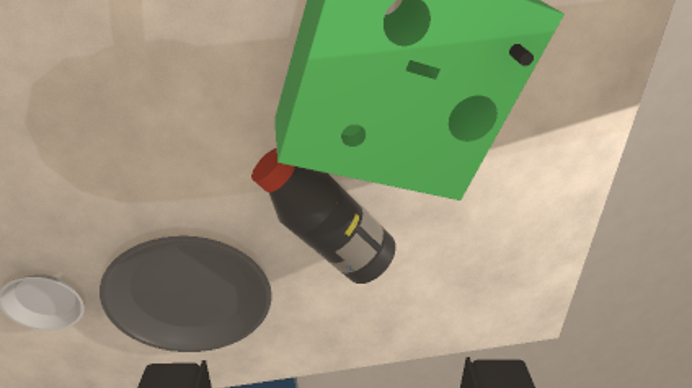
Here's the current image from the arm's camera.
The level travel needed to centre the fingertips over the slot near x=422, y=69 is 76 millimetres.
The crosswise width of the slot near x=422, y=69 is 7 millimetres.
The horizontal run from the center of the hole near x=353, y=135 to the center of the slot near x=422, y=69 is 56 millimetres.
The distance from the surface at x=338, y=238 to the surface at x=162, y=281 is 170 millimetres.
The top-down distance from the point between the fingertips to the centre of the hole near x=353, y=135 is 48 millimetres.
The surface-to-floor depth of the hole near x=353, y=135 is 14 millimetres.
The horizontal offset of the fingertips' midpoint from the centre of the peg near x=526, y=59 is 130 millimetres.
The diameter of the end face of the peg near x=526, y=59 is 8 millimetres.
